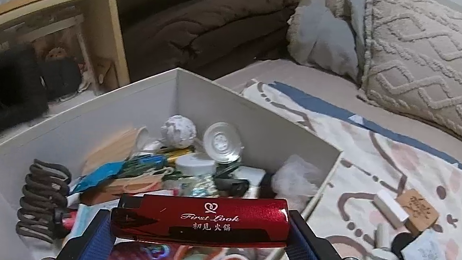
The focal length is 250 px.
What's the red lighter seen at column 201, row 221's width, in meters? about 0.021 m
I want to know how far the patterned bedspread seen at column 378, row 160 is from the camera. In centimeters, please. about 35.7 cm
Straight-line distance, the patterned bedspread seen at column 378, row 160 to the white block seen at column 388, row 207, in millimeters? about 114 mm
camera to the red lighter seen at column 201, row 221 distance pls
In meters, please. about 0.102 m
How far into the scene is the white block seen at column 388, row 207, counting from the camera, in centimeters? about 27.3 cm
